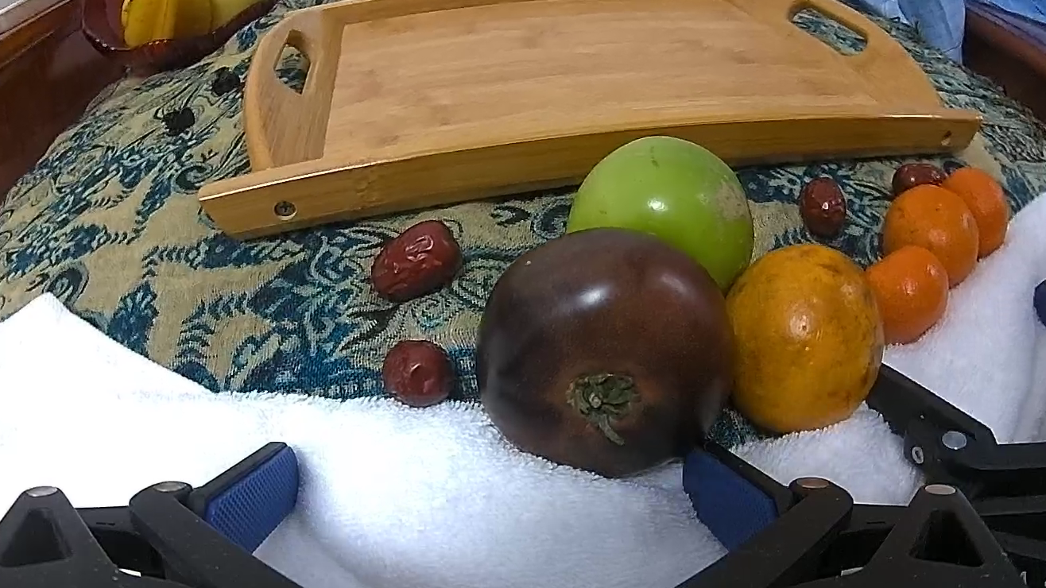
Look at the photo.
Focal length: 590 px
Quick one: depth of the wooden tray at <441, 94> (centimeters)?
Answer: 28.3 centimeters, roughly.
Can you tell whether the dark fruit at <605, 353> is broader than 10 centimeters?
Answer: no
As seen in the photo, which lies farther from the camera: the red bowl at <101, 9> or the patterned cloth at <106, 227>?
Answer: The red bowl, it's more distant.
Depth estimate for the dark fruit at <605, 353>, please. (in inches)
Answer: Depth: 5.0 inches.
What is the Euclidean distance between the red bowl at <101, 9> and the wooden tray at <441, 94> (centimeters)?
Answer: roughly 44.3 centimeters
